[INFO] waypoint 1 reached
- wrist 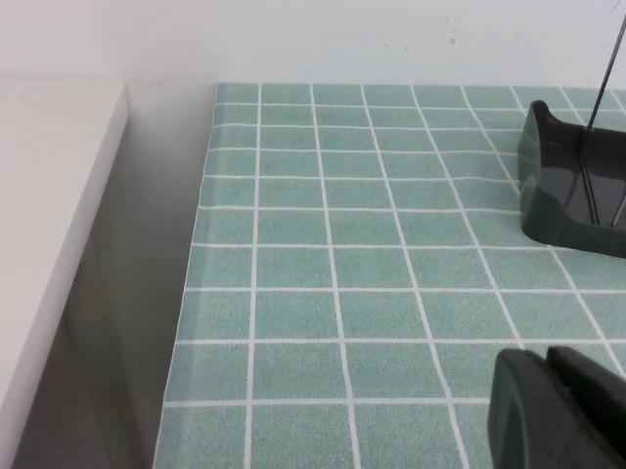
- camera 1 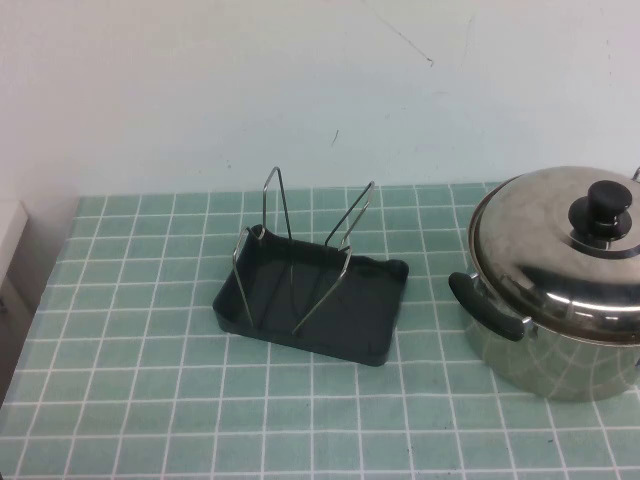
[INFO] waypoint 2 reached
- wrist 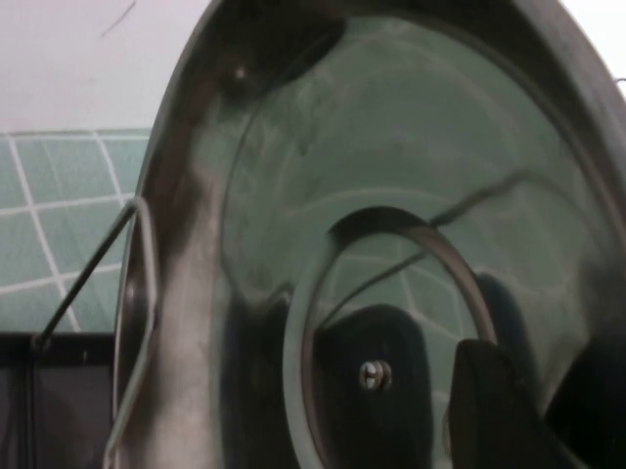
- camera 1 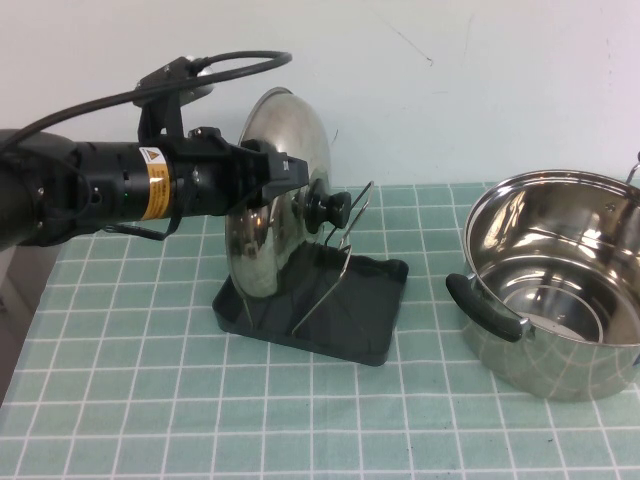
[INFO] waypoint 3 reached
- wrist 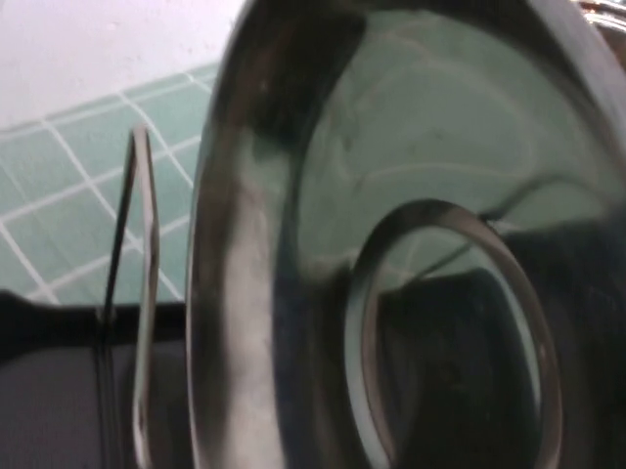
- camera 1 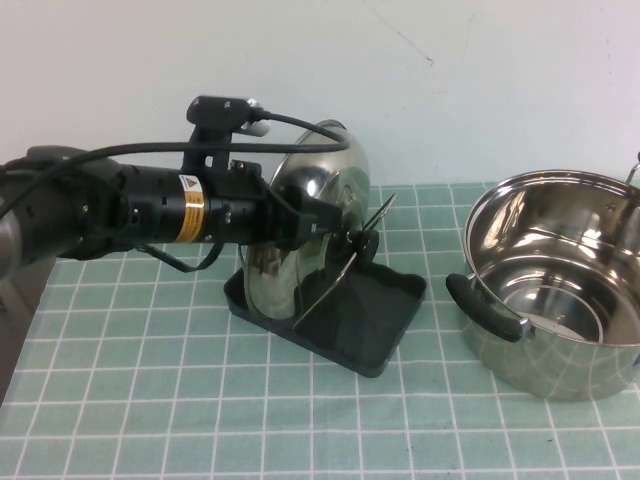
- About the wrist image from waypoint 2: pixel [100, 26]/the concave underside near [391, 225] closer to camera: the concave underside near [391, 225]
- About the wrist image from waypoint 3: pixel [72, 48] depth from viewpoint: 0.362m
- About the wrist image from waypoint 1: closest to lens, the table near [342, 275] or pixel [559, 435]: pixel [559, 435]
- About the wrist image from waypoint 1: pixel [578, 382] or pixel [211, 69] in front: pixel [578, 382]
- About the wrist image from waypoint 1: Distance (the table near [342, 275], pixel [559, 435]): 0.293m
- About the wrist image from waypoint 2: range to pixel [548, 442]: 0.078m
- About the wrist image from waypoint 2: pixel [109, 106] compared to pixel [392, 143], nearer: pixel [392, 143]
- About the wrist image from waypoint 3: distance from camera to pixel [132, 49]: 0.391m
